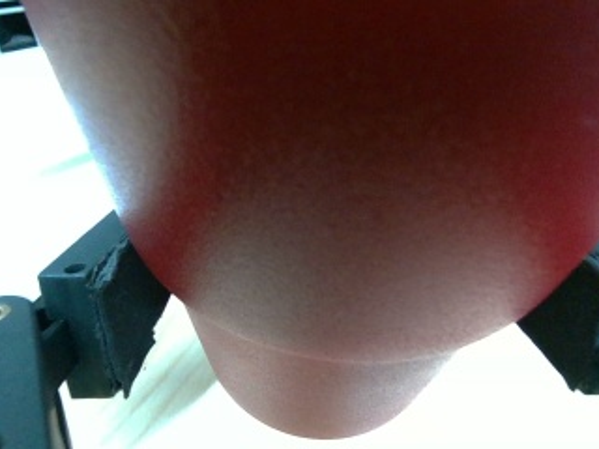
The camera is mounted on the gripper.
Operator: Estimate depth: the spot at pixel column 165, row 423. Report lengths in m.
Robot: 0.182 metres
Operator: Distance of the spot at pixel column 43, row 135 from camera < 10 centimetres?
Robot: No
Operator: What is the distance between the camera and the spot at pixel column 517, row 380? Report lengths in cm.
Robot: 21.5 centimetres
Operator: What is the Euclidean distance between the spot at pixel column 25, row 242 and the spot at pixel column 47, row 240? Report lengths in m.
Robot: 0.012 metres
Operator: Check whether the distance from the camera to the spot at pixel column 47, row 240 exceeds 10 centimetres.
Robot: Yes
